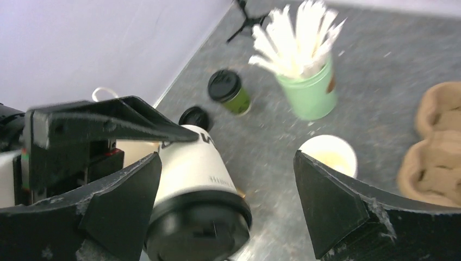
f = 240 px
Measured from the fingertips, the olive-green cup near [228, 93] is 40.9 centimetres away.
